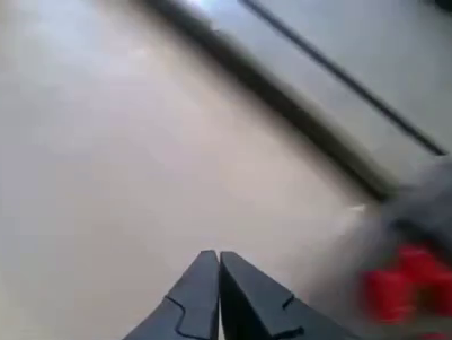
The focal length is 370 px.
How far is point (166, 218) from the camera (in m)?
0.271
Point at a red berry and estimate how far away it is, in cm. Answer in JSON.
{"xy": [389, 288], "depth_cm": 24.5}
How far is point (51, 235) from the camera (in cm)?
24.9
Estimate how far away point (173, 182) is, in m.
0.285
